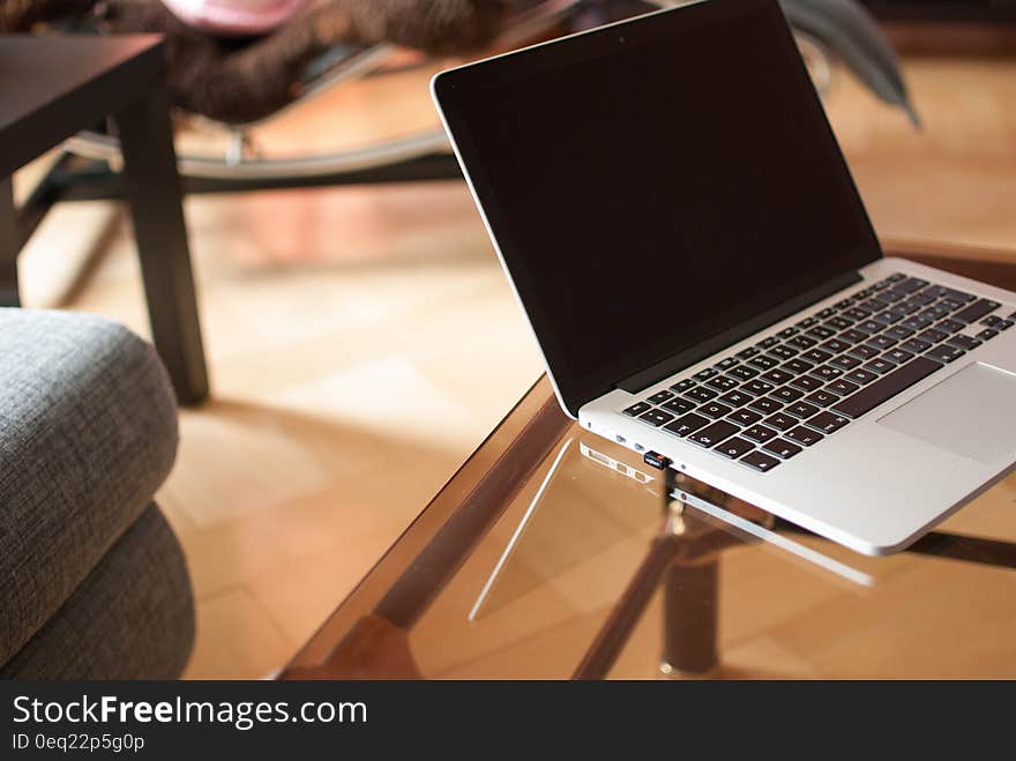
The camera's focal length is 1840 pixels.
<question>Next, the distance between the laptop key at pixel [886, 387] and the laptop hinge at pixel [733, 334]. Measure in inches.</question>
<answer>4.5 inches</answer>
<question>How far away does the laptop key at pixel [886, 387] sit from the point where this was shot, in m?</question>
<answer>1.216 meters</answer>
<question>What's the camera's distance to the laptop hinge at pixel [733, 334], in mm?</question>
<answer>1272 millimeters</answer>
